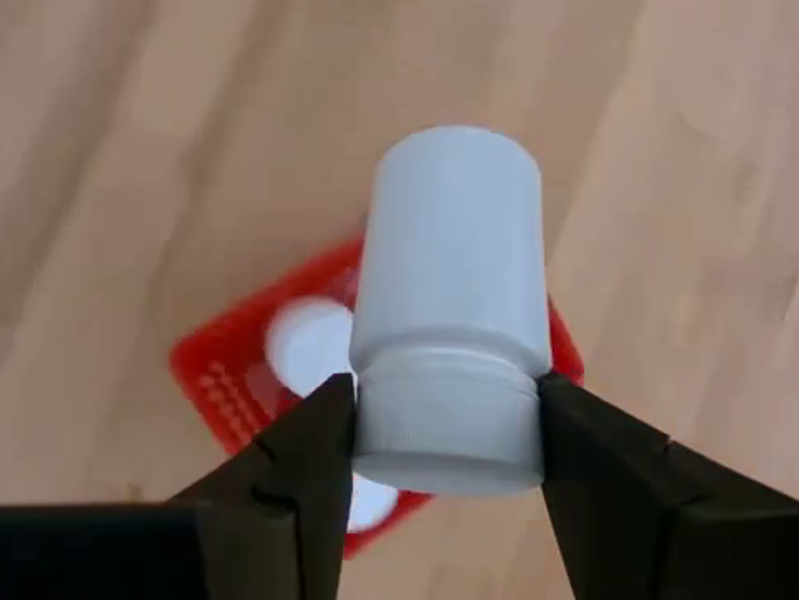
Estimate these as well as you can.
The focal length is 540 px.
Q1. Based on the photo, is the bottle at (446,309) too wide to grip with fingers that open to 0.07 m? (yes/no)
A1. no

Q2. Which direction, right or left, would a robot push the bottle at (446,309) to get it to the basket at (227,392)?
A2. left

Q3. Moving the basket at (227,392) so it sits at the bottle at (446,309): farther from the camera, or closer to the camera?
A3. closer

